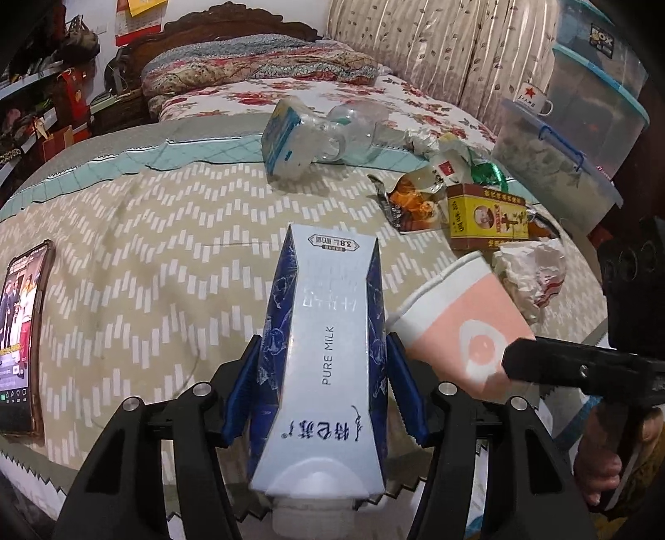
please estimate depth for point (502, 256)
I'd estimate 164mm.
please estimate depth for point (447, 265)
I'd estimate 196mm.
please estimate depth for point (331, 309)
I'd estimate 96mm.
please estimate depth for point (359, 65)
I'd estimate 1087mm.
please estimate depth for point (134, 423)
I'd estimate 50mm.
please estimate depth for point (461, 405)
I'd estimate 64mm.
